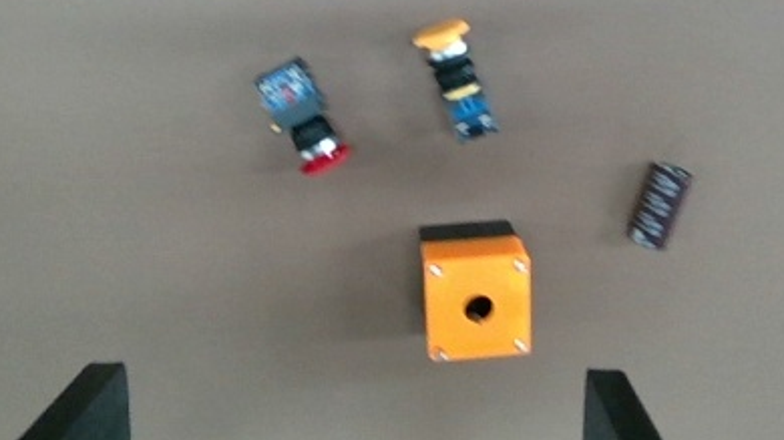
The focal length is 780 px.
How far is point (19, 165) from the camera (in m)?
0.556
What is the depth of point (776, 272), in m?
0.626
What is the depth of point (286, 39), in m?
0.547
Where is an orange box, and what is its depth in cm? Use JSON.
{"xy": [475, 262], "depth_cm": 53.9}
